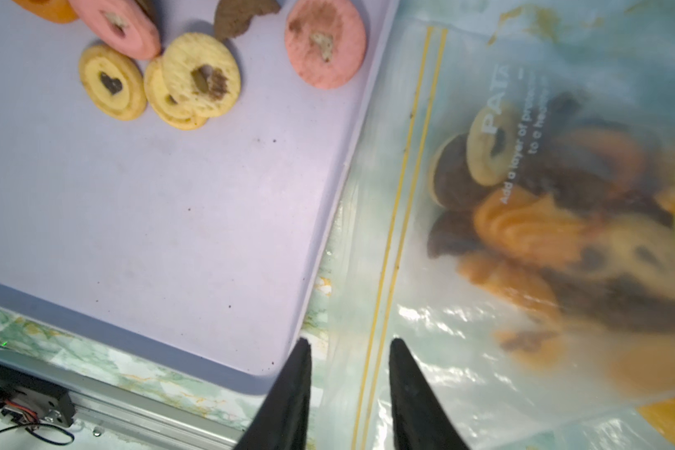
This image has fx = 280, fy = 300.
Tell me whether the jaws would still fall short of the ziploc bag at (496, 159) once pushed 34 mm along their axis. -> yep
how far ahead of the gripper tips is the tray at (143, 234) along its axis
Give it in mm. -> 80
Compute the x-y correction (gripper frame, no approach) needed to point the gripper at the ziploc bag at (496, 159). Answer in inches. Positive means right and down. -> [2.5, -1.9]
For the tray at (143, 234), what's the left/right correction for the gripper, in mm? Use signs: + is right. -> -125
